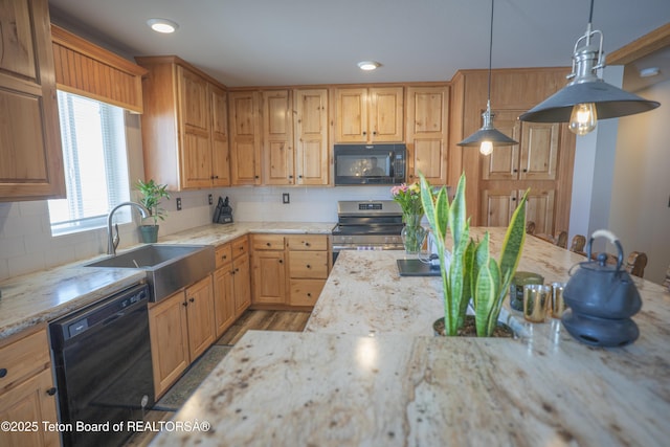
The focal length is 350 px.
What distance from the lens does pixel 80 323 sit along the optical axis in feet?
4.93

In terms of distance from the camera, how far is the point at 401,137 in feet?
11.9

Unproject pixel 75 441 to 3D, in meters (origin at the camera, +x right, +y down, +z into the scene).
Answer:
(-1.12, 0.94, 1.51)

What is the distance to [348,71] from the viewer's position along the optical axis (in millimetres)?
3232

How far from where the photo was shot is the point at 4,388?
121 cm

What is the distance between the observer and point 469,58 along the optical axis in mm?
2898

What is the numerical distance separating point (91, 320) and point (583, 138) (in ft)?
12.8

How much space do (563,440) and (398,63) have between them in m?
3.00

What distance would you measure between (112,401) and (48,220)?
110cm

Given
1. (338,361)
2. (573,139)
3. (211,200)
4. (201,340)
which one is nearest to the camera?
(338,361)

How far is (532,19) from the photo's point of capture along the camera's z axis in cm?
220

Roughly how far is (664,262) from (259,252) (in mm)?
4452

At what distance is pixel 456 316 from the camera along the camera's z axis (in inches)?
39.8

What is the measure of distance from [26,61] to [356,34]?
183 centimetres

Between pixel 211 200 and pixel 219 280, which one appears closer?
pixel 219 280

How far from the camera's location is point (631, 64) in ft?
9.91

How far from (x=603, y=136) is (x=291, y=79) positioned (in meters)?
2.87

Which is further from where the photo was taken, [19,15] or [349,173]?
[349,173]

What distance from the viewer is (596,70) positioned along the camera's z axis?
102 cm

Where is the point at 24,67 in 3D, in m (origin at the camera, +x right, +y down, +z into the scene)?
(-1.38, -0.69, 1.55)

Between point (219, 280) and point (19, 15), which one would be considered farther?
point (219, 280)

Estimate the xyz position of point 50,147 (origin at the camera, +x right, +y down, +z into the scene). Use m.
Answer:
(-1.37, -0.37, 1.69)

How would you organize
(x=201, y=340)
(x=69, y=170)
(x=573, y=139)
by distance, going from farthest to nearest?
(x=573, y=139)
(x=201, y=340)
(x=69, y=170)
